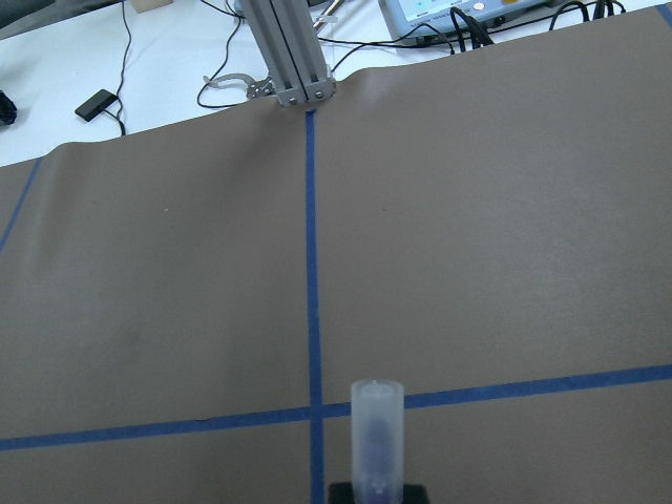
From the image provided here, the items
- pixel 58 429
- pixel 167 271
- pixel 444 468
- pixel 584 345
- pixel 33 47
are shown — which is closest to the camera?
pixel 444 468

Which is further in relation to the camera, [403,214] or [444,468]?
[403,214]

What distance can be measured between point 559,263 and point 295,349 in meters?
0.226

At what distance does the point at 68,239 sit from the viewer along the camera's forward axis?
1.849 feet

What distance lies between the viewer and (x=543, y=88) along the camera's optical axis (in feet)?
1.644

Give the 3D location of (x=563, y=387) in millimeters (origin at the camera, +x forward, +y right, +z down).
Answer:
(336, 158, 96)

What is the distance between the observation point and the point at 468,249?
0.417m

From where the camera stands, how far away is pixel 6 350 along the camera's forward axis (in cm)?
49.2

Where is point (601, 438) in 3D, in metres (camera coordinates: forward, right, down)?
(0.313, 0.172, 0.122)

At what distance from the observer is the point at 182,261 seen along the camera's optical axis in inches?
19.57

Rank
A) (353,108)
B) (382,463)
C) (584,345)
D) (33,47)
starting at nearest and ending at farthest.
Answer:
(382,463) → (584,345) → (353,108) → (33,47)

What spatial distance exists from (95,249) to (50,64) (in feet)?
2.555

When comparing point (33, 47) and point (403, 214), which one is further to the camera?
point (33, 47)

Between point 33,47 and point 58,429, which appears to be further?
point 33,47

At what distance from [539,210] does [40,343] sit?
0.494m

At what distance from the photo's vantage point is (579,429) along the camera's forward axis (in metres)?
0.319

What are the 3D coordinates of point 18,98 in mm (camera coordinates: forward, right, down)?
(1036, -682, -327)

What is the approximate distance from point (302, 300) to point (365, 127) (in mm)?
219

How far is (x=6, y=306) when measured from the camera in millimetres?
529

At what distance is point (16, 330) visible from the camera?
1.655 feet

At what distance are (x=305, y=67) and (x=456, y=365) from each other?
368 millimetres

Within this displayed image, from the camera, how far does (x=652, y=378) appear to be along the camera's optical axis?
32.4 centimetres

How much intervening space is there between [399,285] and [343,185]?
0.135m
